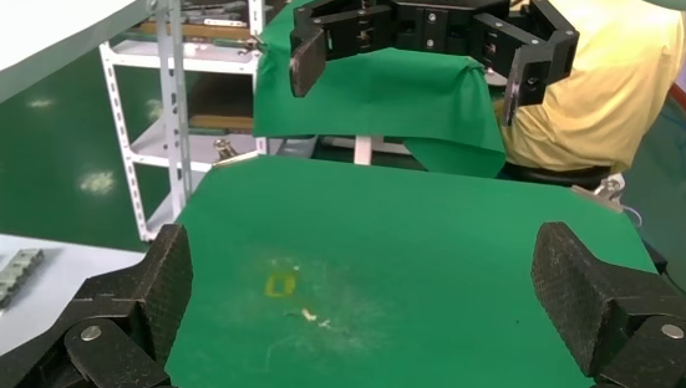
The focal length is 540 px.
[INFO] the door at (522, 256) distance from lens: Can't see any door
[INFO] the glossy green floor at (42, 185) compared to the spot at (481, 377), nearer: The spot at (481, 377)
